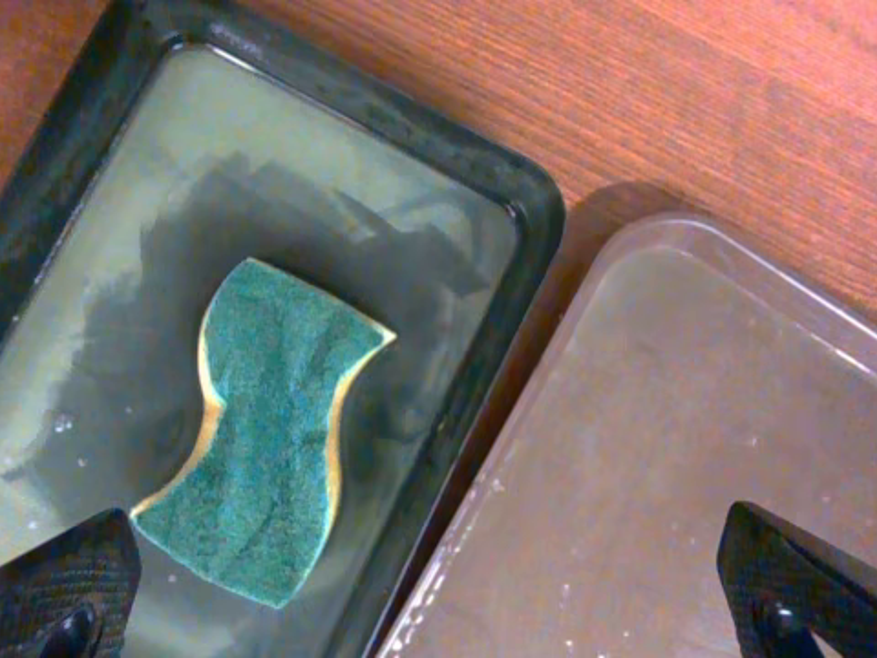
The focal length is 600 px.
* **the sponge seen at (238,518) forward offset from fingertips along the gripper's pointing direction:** 9.3 cm.
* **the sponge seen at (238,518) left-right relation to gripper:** Left.
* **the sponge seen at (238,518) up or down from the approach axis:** Down.
